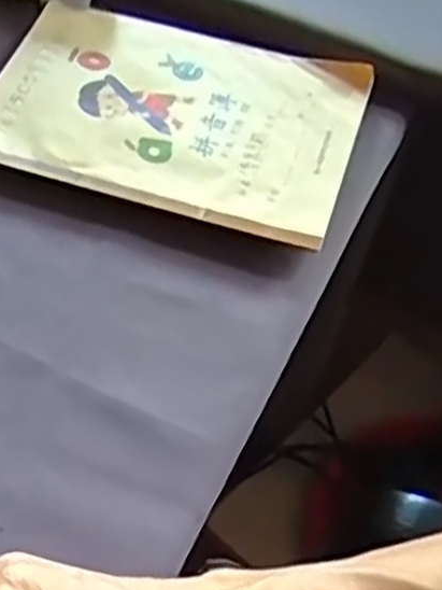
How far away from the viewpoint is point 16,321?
1.356ft

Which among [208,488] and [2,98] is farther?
[2,98]

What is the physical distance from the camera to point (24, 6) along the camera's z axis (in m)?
0.559

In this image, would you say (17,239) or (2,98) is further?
(2,98)

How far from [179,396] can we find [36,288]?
94mm

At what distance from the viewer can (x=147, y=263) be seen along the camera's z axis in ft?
1.465

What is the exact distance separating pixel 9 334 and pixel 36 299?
0.024m

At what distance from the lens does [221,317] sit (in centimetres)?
43.2

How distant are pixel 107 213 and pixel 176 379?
10.6cm

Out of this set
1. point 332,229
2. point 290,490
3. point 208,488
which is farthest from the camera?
point 290,490

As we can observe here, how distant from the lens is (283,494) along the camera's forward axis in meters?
0.761

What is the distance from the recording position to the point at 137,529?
14.18 inches

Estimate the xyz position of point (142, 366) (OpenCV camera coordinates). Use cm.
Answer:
(-3.8, 3.5, 41.0)

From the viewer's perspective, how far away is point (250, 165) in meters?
0.484

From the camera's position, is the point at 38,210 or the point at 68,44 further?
the point at 68,44

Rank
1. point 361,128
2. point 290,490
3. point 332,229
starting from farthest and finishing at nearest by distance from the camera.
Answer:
point 290,490, point 361,128, point 332,229

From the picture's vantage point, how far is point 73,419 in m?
0.387

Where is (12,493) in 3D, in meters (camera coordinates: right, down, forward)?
(-0.090, 0.086, 0.361)

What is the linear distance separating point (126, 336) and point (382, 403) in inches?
24.70

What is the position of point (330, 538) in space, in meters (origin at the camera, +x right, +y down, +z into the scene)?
(0.096, 0.215, 0.757)

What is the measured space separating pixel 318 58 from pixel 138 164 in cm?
14.3

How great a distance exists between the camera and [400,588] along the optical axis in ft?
1.017

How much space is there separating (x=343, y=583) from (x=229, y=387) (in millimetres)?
125
